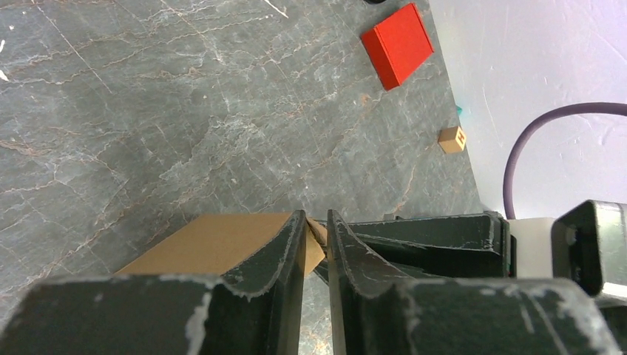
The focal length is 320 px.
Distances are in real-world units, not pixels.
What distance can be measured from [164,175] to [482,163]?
574 mm

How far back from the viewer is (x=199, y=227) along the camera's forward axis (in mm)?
228

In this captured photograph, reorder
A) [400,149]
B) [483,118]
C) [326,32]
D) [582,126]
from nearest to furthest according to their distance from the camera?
[326,32], [400,149], [582,126], [483,118]

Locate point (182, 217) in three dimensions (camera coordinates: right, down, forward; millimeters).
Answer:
(-104, 29, 243)

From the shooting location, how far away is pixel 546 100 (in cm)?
51.3

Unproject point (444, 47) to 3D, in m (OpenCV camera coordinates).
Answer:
(0.236, -0.244, 0.594)

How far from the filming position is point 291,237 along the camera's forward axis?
0.353 ft

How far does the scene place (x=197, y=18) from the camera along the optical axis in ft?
0.88

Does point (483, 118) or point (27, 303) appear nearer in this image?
point (27, 303)

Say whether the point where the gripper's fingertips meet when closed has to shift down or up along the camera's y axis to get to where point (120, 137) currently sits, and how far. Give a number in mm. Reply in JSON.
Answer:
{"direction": "up", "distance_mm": 47}

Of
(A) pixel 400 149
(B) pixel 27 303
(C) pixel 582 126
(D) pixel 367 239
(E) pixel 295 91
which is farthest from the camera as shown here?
(C) pixel 582 126

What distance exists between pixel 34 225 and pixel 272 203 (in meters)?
0.17

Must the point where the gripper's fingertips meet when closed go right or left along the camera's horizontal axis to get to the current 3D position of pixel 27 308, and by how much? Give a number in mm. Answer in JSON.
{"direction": "left", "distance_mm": 27}

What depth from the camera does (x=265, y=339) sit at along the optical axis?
5.5 cm

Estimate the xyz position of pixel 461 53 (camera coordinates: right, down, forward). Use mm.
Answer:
(261, -227, 578)

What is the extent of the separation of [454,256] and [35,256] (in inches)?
9.64

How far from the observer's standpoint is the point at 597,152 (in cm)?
49.0

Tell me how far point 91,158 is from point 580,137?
24.98 inches

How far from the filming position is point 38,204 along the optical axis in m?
0.19

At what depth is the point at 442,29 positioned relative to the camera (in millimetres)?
584

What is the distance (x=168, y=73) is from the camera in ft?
0.81

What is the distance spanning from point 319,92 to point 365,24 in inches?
5.73

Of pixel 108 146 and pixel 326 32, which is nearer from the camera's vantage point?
pixel 108 146

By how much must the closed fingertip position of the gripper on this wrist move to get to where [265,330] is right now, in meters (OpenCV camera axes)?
(-0.007, 0.007, -0.096)

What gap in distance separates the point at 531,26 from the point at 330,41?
35.0 cm

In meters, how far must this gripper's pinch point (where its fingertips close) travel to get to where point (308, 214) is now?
0.18

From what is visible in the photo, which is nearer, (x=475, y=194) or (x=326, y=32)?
(x=326, y=32)
